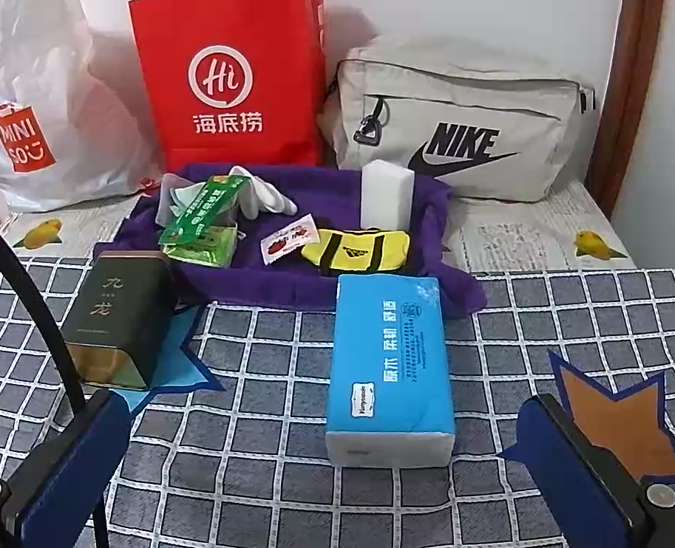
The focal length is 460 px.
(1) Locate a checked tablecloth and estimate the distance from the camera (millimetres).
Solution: (315,538), 277 mm
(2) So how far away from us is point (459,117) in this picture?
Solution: 530 mm
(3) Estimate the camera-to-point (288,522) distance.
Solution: 285 mm
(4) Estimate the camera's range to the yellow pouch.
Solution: 471 mm
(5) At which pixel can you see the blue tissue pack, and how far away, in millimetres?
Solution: (389,369), 315 mm
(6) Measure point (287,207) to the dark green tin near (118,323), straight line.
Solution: 260 mm
